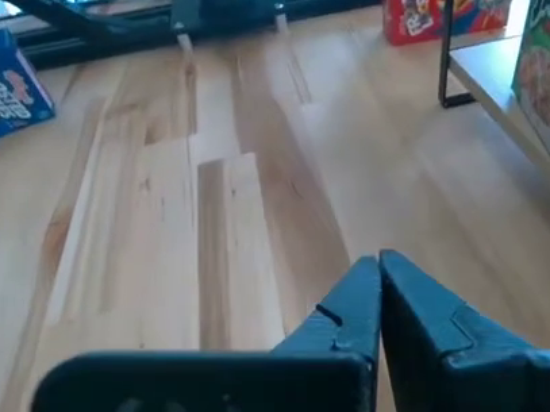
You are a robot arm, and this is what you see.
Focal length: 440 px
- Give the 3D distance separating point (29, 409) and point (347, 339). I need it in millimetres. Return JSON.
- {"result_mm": 227}
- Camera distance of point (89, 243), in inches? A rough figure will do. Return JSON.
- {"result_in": 12}
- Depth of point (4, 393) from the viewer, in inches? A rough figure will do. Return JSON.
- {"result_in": 9}
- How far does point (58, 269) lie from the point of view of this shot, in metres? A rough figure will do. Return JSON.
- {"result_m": 0.29}
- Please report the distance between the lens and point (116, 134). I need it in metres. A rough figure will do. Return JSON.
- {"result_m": 0.39}
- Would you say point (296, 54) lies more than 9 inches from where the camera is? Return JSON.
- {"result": true}
